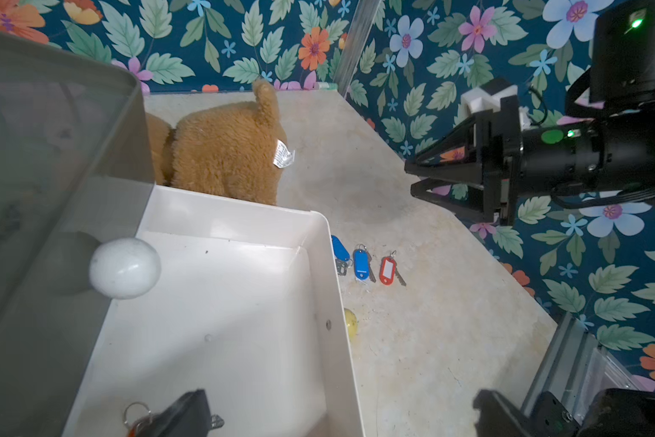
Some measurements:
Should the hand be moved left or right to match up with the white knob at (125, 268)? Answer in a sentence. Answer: To line up with the white knob at (125, 268), the gripper must shift left.
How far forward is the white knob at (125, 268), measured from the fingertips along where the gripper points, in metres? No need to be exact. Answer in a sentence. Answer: Depth-wise, along the approach, the white knob at (125, 268) lies in front of the fingers by 0.05 metres.
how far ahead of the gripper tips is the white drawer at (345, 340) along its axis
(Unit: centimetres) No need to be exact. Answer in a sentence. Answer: In the gripper's forward direction, the gap from the tips to the white drawer at (345, 340) measures 11 centimetres.
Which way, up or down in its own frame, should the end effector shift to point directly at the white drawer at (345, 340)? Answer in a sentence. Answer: For pointing at the white drawer at (345, 340), the required vertical shift in the tool frame is down.
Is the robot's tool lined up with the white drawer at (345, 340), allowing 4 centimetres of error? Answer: No.
